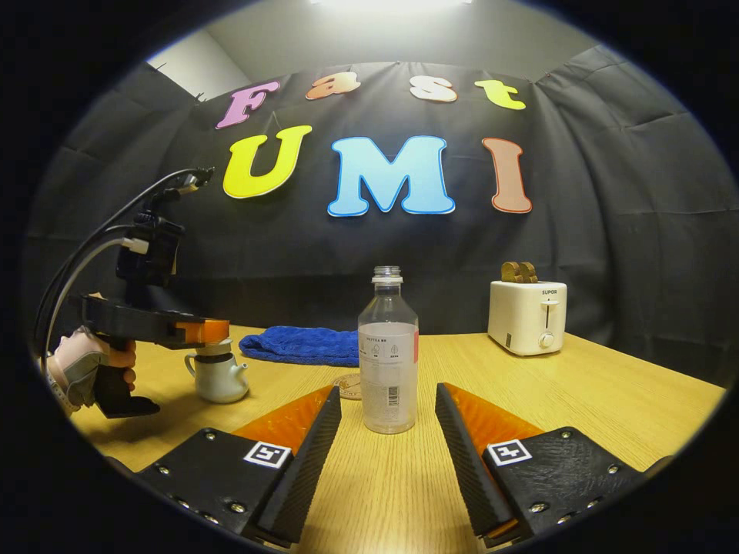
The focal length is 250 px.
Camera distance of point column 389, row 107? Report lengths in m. 0.669 m
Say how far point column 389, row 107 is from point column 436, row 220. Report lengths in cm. 51.4 cm
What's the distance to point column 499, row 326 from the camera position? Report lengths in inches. 19.7 in
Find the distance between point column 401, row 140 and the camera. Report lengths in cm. 66.1 cm
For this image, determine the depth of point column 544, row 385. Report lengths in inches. 10.3 in
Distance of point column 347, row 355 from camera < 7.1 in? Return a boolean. false
